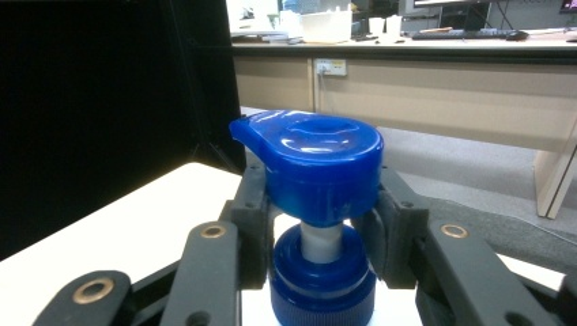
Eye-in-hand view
Tell me the distance from the viewpoint to the surface at x=532, y=218. Tell me briefly. Answer: Estimated at 133.9 centimeters.
Tell me the distance from the viewpoint to the surface at x=147, y=109. Tell me briefly. Answer: Estimated at 140.0 centimeters.
Tell me the distance from the viewpoint to the surface at x=237, y=68. Tell me briefly. Answer: Estimated at 197.6 centimeters.
Tell me the distance from the viewpoint to the surface at x=513, y=80. Tell me briefly. Answer: Estimated at 116.6 centimeters.
Tell me the distance from the viewpoint to the surface at x=217, y=294. Tell me briefly. Answer: Estimated at 5.0 centimeters.
